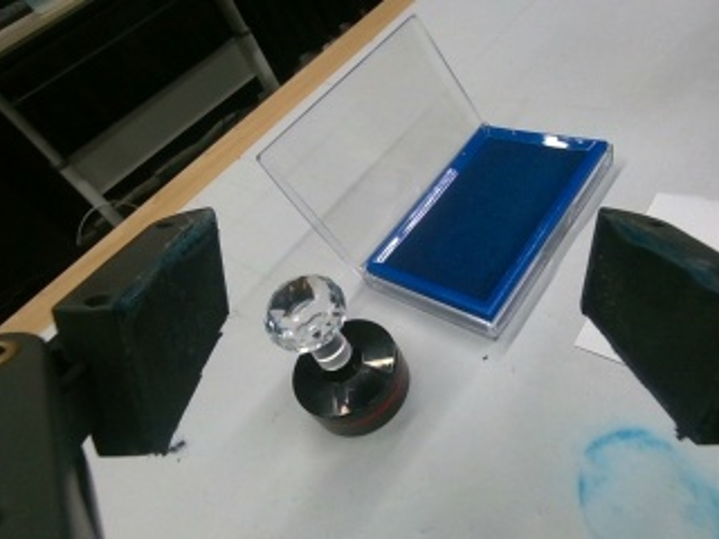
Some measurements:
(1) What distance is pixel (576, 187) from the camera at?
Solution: 25.9 centimetres
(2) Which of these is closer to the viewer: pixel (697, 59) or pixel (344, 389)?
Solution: Pixel (344, 389)
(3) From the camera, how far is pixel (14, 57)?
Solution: 106.6 centimetres
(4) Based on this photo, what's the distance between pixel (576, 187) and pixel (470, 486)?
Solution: 16.4 centimetres
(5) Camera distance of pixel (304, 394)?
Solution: 22.7 centimetres
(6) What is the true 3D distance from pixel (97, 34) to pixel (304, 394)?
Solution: 160.6 centimetres
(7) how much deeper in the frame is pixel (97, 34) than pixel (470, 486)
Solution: 125.1 centimetres
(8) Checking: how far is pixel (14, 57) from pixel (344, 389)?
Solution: 122.7 centimetres
